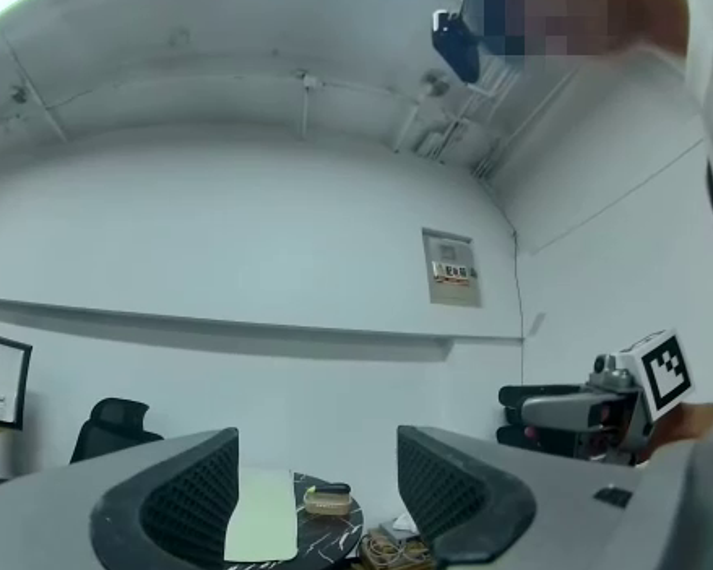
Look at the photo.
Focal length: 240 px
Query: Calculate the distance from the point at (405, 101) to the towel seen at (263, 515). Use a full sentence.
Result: The distance of the point at (405, 101) from the towel seen at (263, 515) is about 2.52 meters.
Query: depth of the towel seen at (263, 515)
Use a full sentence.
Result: From the lens, the towel seen at (263, 515) is about 0.55 meters away.
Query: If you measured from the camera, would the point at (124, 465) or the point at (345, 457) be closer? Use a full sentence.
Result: Between the point at (124, 465) and the point at (345, 457), the one more in the foreground is the point at (124, 465).
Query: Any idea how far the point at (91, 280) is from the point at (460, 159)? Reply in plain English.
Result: Straight-line distance, the point at (91, 280) to the point at (460, 159): 3.02 meters.
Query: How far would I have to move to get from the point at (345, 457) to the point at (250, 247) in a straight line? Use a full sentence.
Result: The actual distance between the point at (345, 457) and the point at (250, 247) is close to 1.32 meters.
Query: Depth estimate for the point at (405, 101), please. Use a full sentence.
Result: Seen from the camera, the point at (405, 101) lies at a depth of 1.68 meters.
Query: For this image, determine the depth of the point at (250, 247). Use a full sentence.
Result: The distance between the camera and the point at (250, 247) comes out to 1.33 meters.
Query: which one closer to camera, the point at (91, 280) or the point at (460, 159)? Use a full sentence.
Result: Between the point at (91, 280) and the point at (460, 159), the one more in the foreground is the point at (91, 280).
